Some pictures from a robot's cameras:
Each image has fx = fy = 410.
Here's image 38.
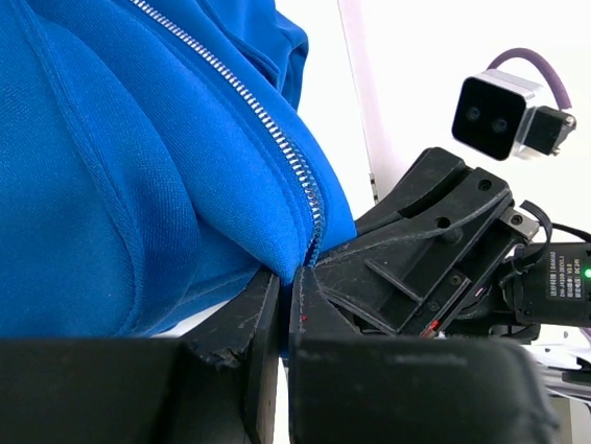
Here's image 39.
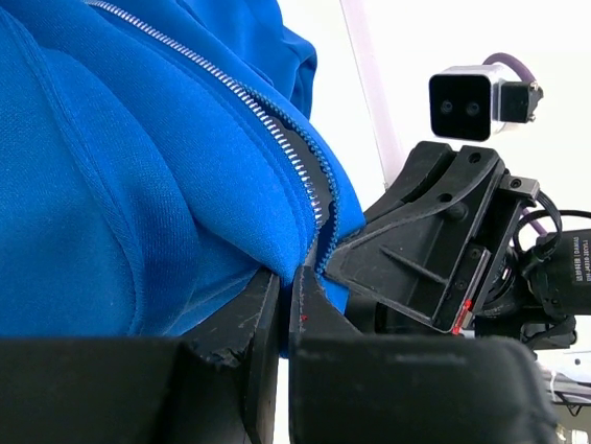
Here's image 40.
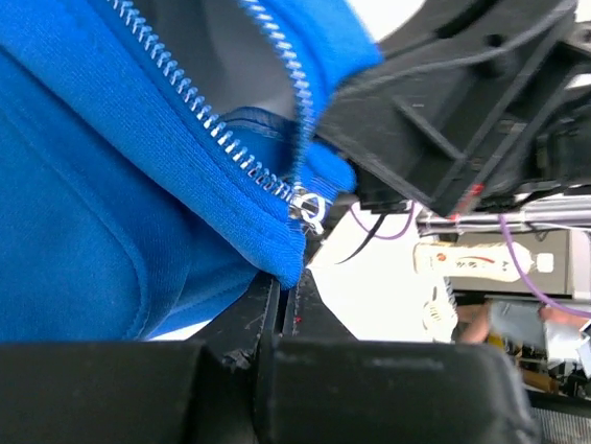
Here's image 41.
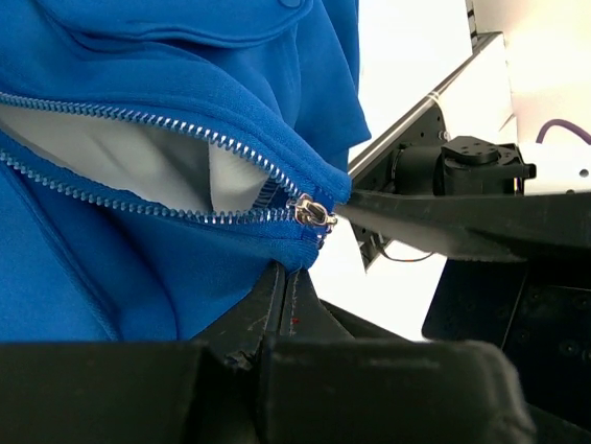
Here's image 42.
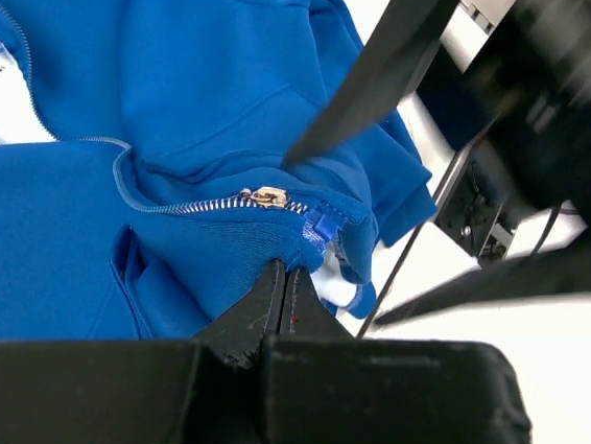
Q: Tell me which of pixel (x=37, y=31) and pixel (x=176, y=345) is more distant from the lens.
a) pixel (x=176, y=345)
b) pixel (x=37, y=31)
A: b) pixel (x=37, y=31)
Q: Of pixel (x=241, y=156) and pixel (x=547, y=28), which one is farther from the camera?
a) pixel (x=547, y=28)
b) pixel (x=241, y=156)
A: b) pixel (x=241, y=156)
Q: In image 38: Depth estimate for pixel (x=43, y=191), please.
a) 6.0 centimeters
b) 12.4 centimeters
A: b) 12.4 centimeters
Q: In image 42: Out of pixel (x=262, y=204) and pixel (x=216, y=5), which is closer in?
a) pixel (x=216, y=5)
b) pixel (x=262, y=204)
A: b) pixel (x=262, y=204)
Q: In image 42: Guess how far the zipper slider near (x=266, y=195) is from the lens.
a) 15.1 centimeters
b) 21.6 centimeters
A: a) 15.1 centimeters
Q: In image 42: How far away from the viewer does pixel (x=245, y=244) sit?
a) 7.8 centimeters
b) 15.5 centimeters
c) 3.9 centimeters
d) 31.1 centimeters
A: b) 15.5 centimeters
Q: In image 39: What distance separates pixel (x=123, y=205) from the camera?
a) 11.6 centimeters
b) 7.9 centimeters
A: a) 11.6 centimeters
